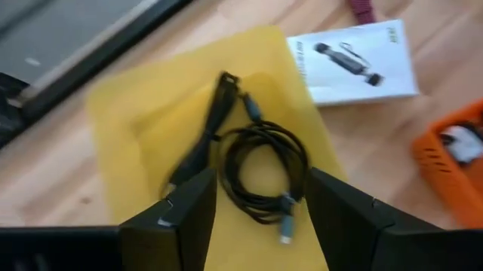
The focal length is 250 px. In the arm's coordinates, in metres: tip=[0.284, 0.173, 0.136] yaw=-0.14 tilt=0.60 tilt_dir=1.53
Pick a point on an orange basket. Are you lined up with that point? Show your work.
Orange basket: pixel (455, 181)
Going straight down, the gripper lands at: (263, 191)
Error right in the picture ≈ 0.164 m
Error up in the picture ≈ 0.007 m
Picture right, in the arm's axes = (cos(yaw), sin(yaw)) = (cos(-0.14), sin(-0.14)) = (0.990, -0.140)
Picture up, in the arm's axes = (-sin(yaw), cos(yaw)) = (0.140, 0.990)
Move = error right · picture right + error up · picture up = 0.164 · (0.990, -0.140) + 0.007 · (0.140, 0.990) = (0.163, -0.016) m
Goal = tip + move = (0.284, 0.173) + (0.163, -0.016) = (0.447, 0.157) m
Distance to move = √(0.163² + (-0.016)²) = 0.164 m
Lined up (within 0.02 m)? 0.164 ≥ 0.02, so no
